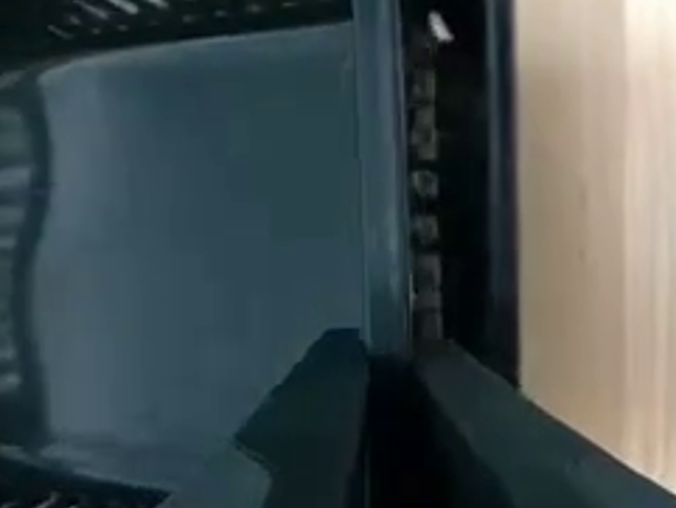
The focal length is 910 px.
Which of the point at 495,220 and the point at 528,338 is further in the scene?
the point at 528,338

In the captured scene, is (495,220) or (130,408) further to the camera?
(130,408)

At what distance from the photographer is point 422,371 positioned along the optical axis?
0.095 m

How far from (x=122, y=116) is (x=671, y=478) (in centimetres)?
12.4

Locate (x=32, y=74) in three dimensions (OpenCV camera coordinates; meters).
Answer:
(-0.064, -0.038, 0.187)

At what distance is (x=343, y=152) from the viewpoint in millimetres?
160

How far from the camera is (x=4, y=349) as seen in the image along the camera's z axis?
194 mm

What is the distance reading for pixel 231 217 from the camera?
0.562 ft

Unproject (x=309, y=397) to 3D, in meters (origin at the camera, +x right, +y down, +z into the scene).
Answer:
(-0.003, 0.013, 0.087)

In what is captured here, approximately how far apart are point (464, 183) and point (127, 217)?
0.261 feet

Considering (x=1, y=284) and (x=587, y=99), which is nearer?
(x=587, y=99)

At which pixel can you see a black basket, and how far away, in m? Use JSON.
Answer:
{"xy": [18, 192], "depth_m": 0.191}

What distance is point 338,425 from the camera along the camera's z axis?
0.262ft

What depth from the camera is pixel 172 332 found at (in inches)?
7.01

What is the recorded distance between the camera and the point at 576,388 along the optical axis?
173 mm

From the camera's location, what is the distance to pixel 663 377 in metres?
0.168

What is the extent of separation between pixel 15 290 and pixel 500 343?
11.2cm
